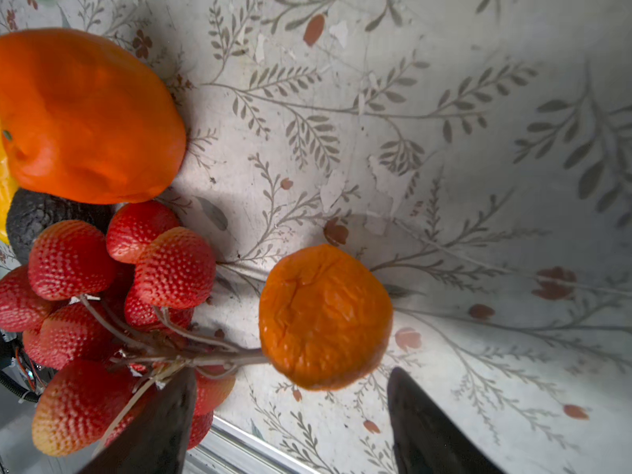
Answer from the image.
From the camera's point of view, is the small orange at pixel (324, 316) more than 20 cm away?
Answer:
No.
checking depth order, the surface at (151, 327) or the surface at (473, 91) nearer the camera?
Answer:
surface at (473, 91)
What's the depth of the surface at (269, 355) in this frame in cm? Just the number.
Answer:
9.5
